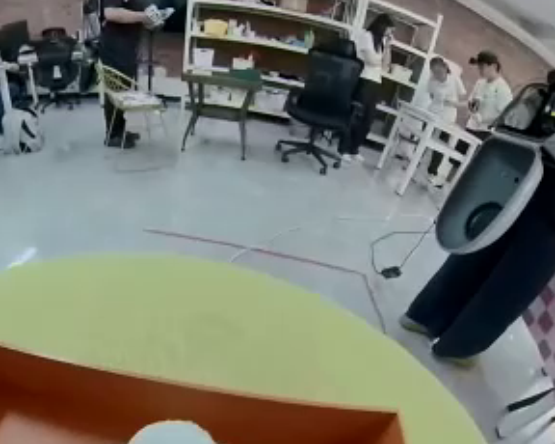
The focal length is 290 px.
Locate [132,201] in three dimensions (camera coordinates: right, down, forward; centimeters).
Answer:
(-89.4, -16.5, 172.3)

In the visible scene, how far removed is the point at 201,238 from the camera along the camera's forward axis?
1569 millimetres

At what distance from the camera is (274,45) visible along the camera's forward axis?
3889 millimetres

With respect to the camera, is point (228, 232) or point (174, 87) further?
point (174, 87)

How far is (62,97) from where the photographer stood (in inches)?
155.12

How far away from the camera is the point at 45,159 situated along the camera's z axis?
2.074 metres

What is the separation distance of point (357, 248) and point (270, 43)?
10.431ft

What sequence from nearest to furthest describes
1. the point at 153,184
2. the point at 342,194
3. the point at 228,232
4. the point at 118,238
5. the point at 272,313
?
the point at 272,313 → the point at 118,238 → the point at 228,232 → the point at 153,184 → the point at 342,194

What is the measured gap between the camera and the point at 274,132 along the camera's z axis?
3.908 meters

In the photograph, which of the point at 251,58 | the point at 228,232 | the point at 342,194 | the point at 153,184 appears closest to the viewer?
the point at 228,232

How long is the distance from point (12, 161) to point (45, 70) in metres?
2.126

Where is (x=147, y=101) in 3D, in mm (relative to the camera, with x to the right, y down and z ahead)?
(-885, -938, 2041)

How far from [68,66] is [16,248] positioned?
3544 mm

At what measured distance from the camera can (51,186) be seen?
1.696 m

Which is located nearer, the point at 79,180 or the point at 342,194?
the point at 79,180

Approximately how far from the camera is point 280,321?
23.7 cm

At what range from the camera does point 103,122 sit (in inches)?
123.92

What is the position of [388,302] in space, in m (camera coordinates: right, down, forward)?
(0.600, 0.391, 1.568)

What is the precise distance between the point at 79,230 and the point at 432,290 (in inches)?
71.00

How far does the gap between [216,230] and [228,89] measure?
10.189ft

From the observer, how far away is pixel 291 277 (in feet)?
4.920

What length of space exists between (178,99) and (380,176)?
3.171 meters

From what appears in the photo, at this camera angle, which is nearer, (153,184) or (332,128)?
(153,184)
